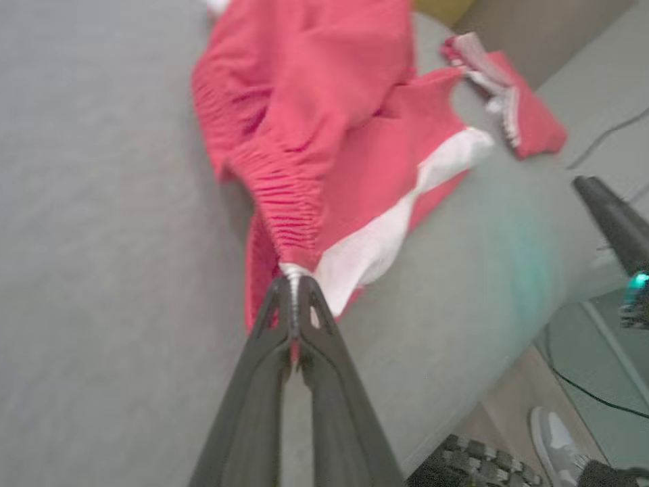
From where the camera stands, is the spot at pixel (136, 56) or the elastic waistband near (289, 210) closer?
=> Going with the elastic waistband near (289, 210).
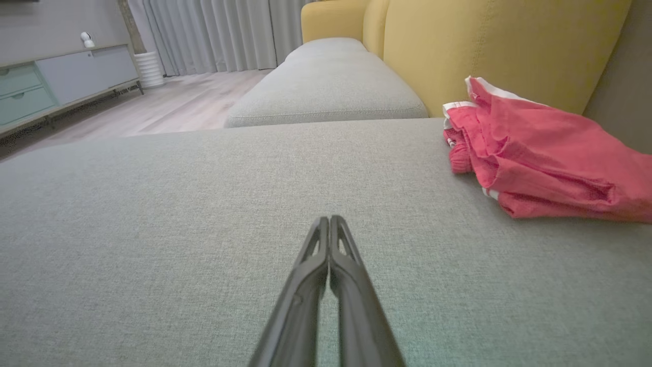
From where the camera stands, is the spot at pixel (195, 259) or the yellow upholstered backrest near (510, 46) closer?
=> Going with the spot at pixel (195, 259).
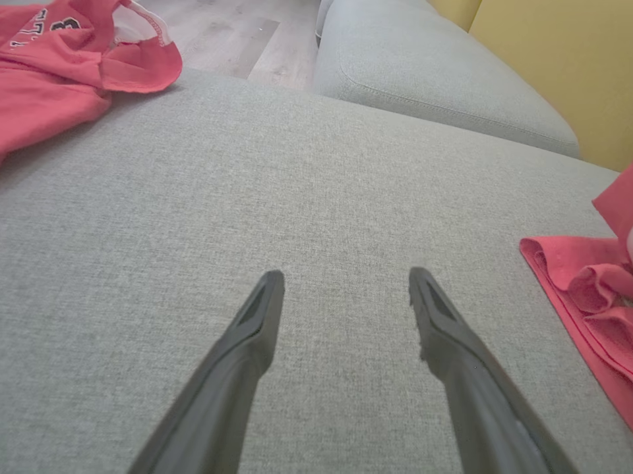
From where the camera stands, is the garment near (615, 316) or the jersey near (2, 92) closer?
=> Going with the garment.
